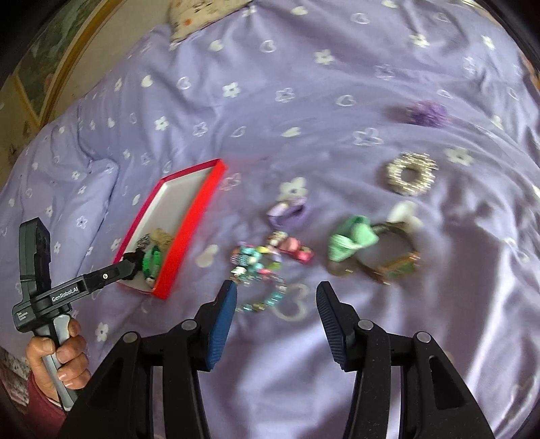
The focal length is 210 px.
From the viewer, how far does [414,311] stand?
0.125m

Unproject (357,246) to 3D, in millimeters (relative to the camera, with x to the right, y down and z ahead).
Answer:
(74, 13, 175)

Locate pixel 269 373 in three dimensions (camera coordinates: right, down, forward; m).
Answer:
(-0.004, 0.110, 0.133)

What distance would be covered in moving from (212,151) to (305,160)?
0.271m

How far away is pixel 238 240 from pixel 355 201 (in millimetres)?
151

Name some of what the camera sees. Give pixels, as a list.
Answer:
- beaded bracelet [267,301]

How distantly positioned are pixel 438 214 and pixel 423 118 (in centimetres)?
18.7

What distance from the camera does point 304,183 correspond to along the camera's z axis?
0.881ft

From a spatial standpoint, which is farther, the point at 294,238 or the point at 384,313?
the point at 294,238

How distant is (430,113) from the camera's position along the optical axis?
0.716 ft

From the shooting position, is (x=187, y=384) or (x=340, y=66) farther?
(x=340, y=66)

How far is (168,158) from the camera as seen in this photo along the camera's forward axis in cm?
52.0

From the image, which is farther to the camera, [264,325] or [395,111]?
[395,111]

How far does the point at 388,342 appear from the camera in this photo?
0.206 feet

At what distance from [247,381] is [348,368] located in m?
0.105

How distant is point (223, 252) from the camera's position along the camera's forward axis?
262 millimetres

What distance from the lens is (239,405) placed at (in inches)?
4.67

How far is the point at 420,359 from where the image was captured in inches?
2.01
